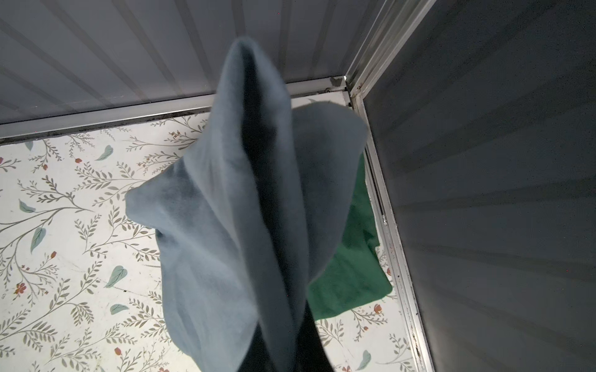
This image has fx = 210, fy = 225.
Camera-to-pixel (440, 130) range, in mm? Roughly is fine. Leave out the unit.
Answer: 251
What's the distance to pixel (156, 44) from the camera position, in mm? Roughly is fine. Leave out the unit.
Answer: 254
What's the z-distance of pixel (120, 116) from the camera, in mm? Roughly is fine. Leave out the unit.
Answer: 333
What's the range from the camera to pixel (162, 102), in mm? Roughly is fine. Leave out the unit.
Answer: 350
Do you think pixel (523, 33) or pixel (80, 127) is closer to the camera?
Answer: pixel (523, 33)
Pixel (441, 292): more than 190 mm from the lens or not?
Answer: Yes.
